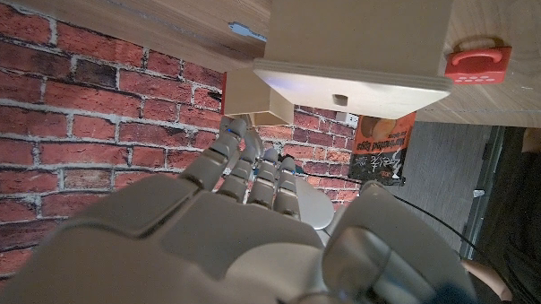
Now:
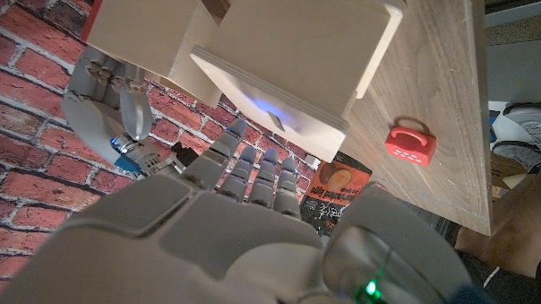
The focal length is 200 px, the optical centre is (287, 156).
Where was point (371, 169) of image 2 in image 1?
hidden
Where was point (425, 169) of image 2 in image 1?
[492, 85]
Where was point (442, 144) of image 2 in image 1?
[519, 51]
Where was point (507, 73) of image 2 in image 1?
out of view
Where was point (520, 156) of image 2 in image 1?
out of view
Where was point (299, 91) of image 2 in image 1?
[381, 65]
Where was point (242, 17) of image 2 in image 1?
[288, 7]
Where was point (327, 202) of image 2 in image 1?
[377, 153]
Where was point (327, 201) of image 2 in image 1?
[376, 152]
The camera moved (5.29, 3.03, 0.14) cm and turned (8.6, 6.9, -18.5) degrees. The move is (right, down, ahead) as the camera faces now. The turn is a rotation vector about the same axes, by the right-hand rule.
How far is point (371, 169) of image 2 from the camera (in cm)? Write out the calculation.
Same point in image 1: hidden, so can't triangulate
Depth by eye: about 69.2 cm
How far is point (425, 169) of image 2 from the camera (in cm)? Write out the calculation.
Same point in image 1: (492, 85)
Lens distortion: small, but non-square pixels can throw off triangulation
Depth by eye: about 44.4 cm
